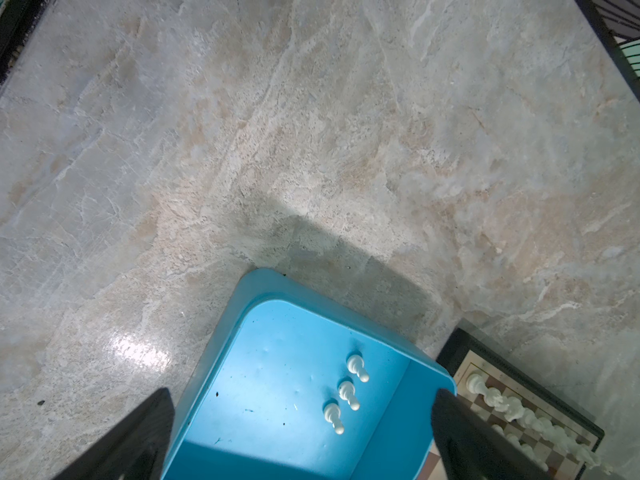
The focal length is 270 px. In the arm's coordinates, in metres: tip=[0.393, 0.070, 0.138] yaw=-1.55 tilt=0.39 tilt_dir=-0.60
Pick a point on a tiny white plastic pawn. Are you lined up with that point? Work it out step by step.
Tiny white plastic pawn: at (356, 369)
Going straight down, the gripper lands at: (261, 288)
Offset right in the image ≈ 0.080 m
Offset up in the image ≈ -0.071 m
Image right, in the arm's axes = (cos(yaw), sin(yaw)) = (cos(-1.55), sin(-1.55)) = (0.021, -1.000)
Image up, in the arm's axes = (-sin(yaw), cos(yaw)) = (1.000, 0.021)
Move = offset right × image right + offset up × image up = 0.080 × (0.021, -1.000) + (-0.071) × (1.000, 0.021) = (-0.069, -0.081) m
New position = tip + move = (0.393, 0.070) + (-0.069, -0.081) = (0.324, -0.011) m
Length of the move = √((-0.069)² + (-0.081)²) = 0.106 m
Lined up (within 0.02 m)? 0.106 ≥ 0.02, so no
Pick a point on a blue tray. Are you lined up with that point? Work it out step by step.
Blue tray: at (252, 429)
Going straight down, the gripper lands at: (261, 288)
Offset right in the image ≈ -0.010 m
Offset up in the image ≈ -0.118 m
Image right, in the arm's axes = (cos(yaw), sin(yaw)) = (cos(-1.55), sin(-1.55)) = (0.021, -1.000)
Image up, in the arm's axes = (-sin(yaw), cos(yaw)) = (1.000, 0.021)
Move = offset right × image right + offset up × image up = -0.010 × (0.021, -1.000) + (-0.118) × (1.000, 0.021) = (-0.118, 0.008) m
New position = tip + move = (0.393, 0.070) + (-0.118, 0.008) = (0.275, 0.078) m
Length of the move = √((-0.118)² + 0.008²) = 0.118 m
Lined up (within 0.02 m)? 0.118 ≥ 0.02, so no
